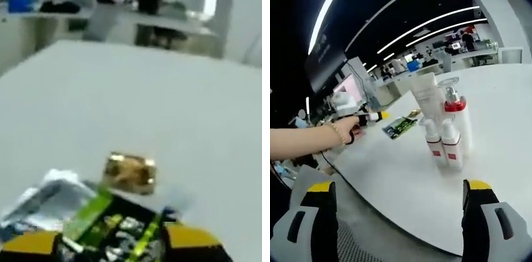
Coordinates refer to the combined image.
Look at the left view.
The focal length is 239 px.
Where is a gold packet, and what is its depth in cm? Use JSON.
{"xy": [129, 172], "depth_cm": 28.5}
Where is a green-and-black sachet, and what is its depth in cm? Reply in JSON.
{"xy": [111, 257], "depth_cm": 18.2}
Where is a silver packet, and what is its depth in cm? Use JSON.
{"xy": [38, 203], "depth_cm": 22.9}
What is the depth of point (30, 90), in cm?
48.8
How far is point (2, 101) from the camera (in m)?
0.432
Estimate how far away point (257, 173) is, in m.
0.294
